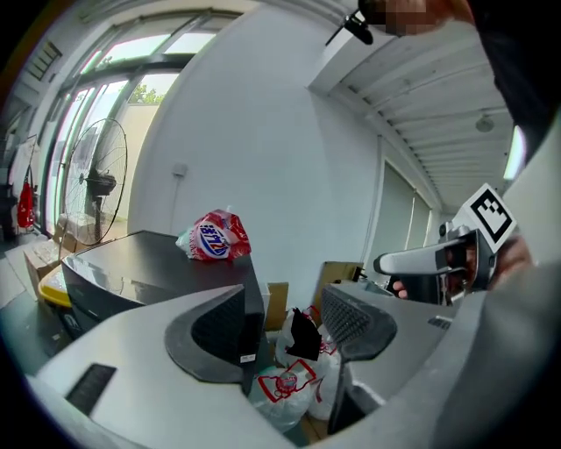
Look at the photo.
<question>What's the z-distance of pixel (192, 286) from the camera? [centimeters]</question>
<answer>27.1 centimeters</answer>
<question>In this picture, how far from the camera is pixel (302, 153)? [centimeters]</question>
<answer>104.4 centimeters</answer>
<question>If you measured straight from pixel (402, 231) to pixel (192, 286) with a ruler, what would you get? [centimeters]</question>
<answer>320.5 centimeters</answer>
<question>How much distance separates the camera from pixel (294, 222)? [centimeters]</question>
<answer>108.6 centimeters</answer>
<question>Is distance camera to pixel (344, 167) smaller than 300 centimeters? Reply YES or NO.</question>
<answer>YES</answer>
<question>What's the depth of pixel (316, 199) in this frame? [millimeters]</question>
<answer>1140 millimeters</answer>
